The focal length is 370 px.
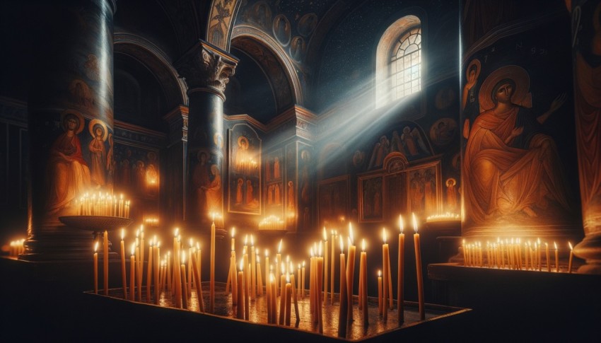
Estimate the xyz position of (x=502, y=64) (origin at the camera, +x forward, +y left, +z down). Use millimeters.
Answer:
(4410, -2405, -1272)

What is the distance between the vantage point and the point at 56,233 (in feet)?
15.8

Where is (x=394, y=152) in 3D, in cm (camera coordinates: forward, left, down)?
(1032, -263, -53)

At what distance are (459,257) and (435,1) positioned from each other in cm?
782

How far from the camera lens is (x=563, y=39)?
160 inches

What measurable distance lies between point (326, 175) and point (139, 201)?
20.1 ft

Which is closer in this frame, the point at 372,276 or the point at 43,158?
the point at 43,158

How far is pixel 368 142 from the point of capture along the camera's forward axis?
36.7 ft

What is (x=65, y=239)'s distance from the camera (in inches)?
191

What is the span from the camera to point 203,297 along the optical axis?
9.17 feet

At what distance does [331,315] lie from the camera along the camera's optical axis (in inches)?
82.3

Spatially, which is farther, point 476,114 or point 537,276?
point 476,114

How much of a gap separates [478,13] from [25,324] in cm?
665

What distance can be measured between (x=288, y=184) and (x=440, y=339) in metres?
11.3

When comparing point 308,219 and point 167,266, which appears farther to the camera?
point 308,219

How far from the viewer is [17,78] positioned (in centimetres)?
929

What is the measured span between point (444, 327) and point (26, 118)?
1076 centimetres

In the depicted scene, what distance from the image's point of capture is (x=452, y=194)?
8.72m

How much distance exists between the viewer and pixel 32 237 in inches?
190

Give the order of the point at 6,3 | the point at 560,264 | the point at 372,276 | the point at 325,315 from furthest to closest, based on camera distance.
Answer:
the point at 6,3 > the point at 372,276 > the point at 560,264 > the point at 325,315

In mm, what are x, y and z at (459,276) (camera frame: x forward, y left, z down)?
(3828, -1649, 1082)

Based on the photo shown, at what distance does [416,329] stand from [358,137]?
10.2m

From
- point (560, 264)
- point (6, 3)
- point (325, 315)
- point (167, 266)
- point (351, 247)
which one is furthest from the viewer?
point (6, 3)
